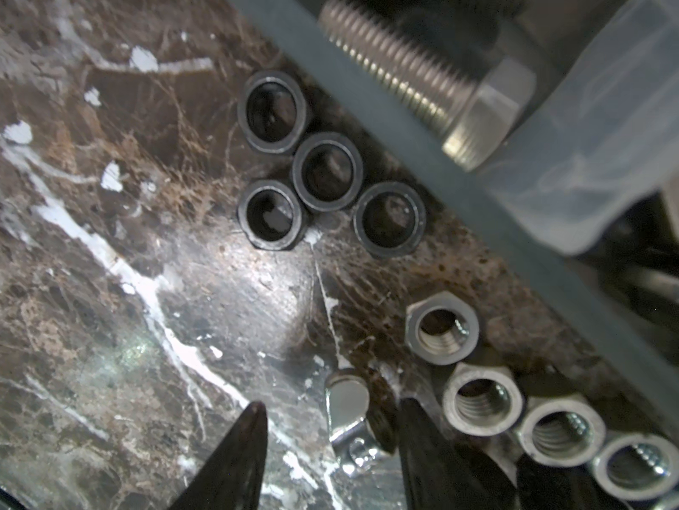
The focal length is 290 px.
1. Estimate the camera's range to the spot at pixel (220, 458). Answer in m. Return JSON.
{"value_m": 0.068}
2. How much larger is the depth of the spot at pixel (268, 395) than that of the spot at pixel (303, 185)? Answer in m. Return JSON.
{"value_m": 0.034}
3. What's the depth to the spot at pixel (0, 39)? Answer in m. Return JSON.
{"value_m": 0.095}
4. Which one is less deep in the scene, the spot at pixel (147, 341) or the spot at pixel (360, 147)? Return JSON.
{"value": "spot at pixel (360, 147)"}
